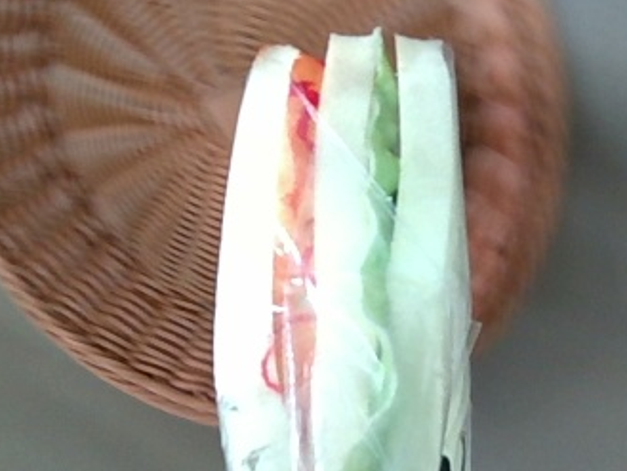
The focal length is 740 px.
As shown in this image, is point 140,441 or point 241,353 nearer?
point 241,353

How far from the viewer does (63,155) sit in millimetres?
394

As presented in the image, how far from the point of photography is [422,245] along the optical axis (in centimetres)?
14.5

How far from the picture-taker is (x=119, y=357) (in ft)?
1.250

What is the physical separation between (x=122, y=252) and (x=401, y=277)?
28.4 centimetres

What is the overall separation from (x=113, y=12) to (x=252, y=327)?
26.6 centimetres

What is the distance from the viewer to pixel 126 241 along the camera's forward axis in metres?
0.398

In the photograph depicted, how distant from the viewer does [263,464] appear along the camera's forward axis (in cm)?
13.4

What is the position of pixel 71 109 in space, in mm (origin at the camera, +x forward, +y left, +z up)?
(385, 120, 63)

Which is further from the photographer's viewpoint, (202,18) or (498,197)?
(202,18)

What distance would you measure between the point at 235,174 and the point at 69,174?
0.867ft

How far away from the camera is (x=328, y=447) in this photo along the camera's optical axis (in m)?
0.130

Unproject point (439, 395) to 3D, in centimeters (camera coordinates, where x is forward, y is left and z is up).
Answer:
(13.6, -2.3, -3.0)

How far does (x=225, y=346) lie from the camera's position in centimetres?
14.3

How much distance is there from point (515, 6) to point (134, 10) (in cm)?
19.0

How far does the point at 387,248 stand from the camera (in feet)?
0.475

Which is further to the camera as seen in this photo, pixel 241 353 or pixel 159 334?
pixel 159 334

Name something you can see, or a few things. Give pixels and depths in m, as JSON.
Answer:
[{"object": "sandwich", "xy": [343, 346], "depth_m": 0.136}]
